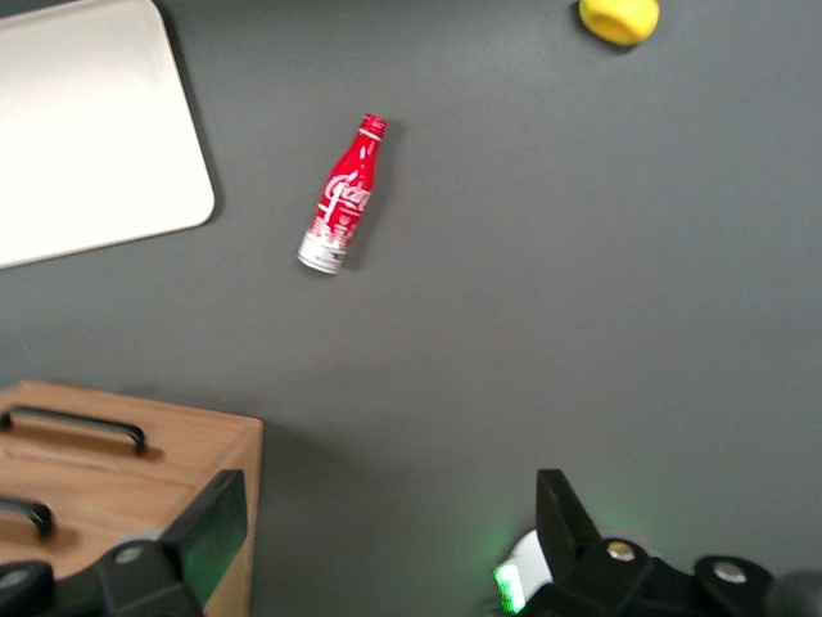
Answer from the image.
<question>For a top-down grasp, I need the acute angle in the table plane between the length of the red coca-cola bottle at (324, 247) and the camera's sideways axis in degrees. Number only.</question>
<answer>65</answer>
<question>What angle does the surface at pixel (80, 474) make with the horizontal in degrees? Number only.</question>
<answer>89</answer>
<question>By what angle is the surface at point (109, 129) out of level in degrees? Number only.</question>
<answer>0</answer>
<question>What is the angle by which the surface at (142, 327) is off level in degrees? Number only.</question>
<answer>0</answer>
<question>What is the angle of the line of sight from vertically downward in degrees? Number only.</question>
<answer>14</answer>
